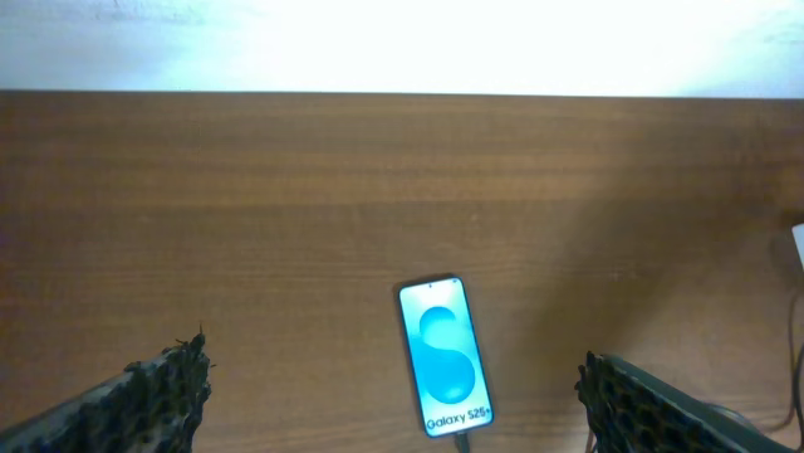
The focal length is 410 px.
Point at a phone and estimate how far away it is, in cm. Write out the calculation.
Location: (434, 303)
Edge pixels: (411, 362), (478, 348)
Apparent size = sqrt((478 - 411)^2 + (362 - 348)^2) = 68 px
Physical size: about 7.5 cm
Depth = focal length * physical size / apparent size = 410 * 7.5 / 68 = 45.2 cm
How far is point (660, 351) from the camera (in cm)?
47.7
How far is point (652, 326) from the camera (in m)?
0.485
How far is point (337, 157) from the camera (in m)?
0.502
